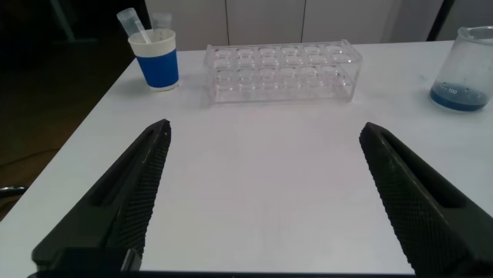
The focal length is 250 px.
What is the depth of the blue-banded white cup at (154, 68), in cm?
43.3
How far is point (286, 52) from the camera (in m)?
0.41
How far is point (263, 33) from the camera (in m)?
1.34
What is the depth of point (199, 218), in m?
0.26
